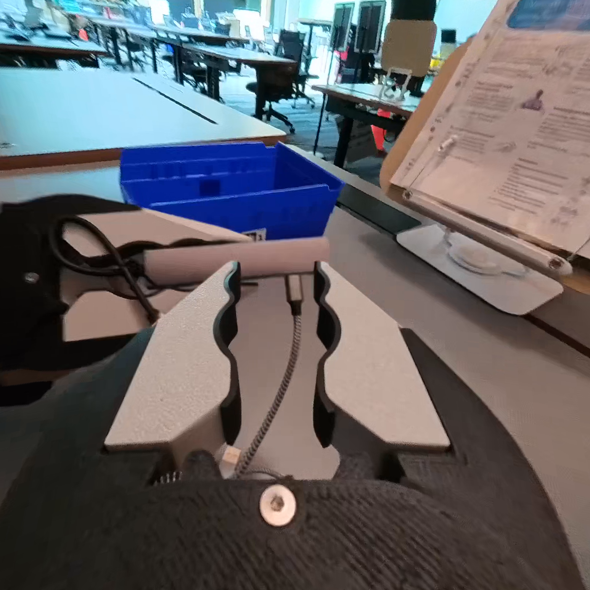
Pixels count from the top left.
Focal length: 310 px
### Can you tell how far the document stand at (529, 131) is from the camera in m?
0.38 m

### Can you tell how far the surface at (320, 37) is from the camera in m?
4.90 m

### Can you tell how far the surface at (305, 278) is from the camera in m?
0.44 m

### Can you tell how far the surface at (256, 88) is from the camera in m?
3.52 m

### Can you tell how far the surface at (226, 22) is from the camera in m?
4.00 m

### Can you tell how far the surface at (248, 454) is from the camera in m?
0.24 m

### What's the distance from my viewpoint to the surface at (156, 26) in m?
4.03 m

